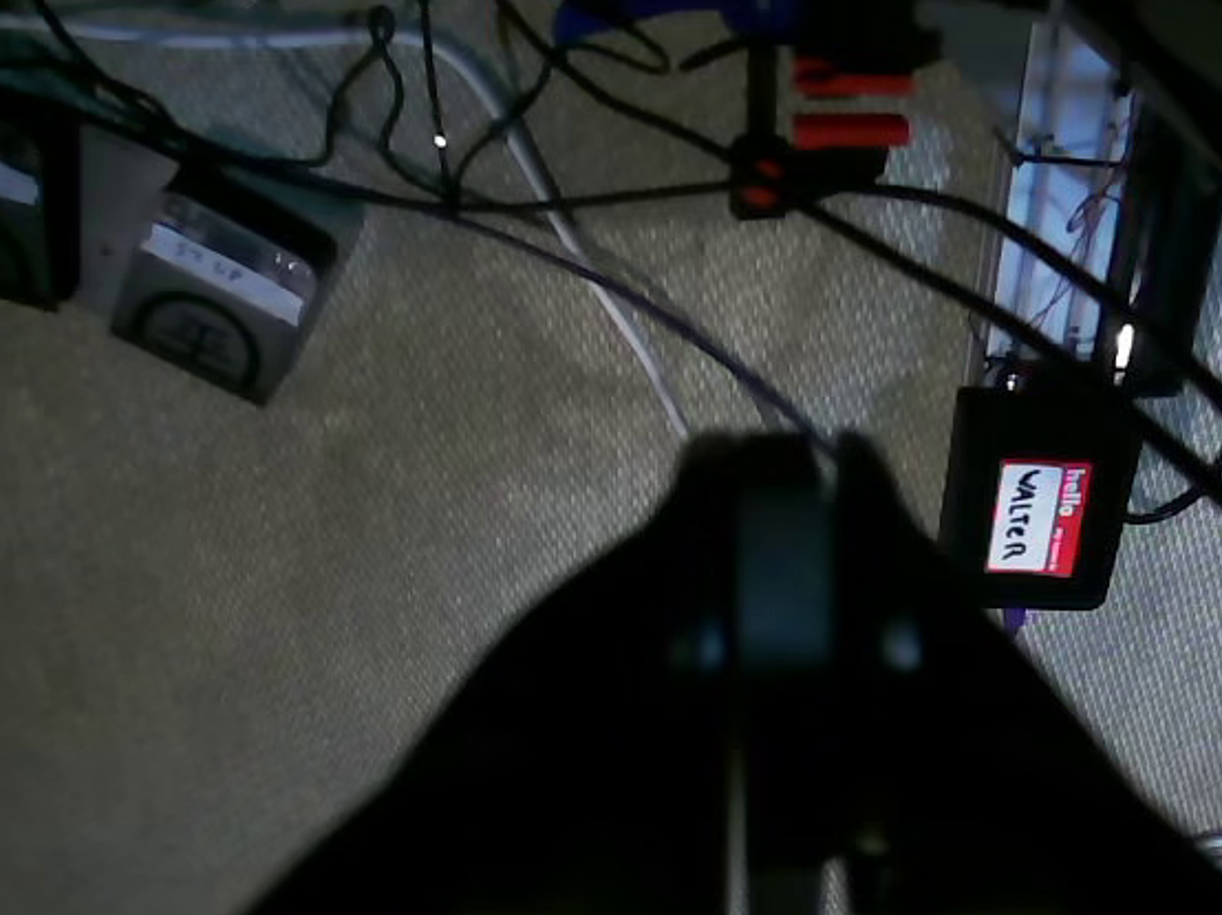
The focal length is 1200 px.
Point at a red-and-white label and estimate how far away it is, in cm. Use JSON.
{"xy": [1035, 521], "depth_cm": 66.0}
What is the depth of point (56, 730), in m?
0.87
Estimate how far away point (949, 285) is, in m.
0.65
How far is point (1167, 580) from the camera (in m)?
0.80
